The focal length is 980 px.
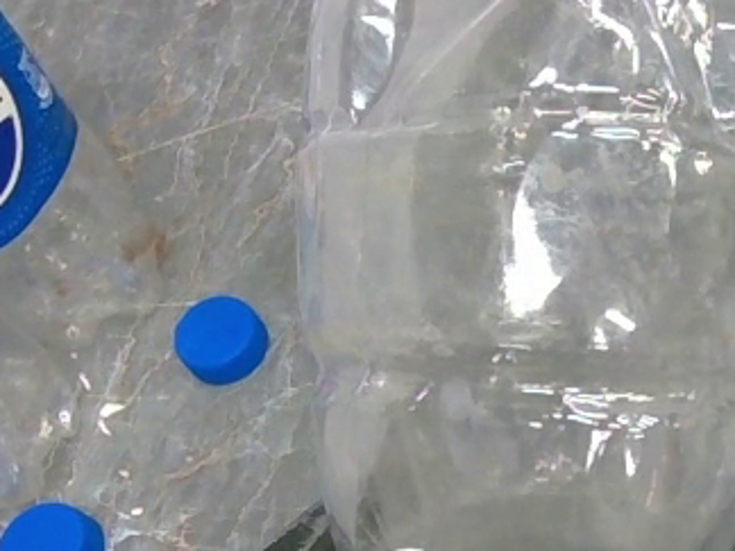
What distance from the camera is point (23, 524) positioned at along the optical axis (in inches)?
13.14

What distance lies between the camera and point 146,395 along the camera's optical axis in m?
0.364

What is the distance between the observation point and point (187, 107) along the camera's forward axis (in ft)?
1.443

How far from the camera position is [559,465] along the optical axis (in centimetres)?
9.9

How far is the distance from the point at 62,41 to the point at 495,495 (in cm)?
43.0

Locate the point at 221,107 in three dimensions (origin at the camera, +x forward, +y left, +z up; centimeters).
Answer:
(43.5, 5.7, 6.8)

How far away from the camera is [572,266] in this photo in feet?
0.318

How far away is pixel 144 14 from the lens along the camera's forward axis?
18.96 inches

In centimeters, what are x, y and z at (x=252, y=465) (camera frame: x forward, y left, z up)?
(33.5, 3.7, -6.4)

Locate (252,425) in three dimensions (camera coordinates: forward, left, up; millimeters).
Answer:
(344, 37, -51)

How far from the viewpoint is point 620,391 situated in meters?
0.099

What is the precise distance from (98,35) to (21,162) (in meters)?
0.175

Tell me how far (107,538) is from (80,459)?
3.3cm

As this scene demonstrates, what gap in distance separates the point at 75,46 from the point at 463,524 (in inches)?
16.58

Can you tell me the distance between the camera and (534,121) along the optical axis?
0.099m

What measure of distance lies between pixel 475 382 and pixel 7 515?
11.51 inches

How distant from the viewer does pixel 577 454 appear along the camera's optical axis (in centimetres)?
9.8
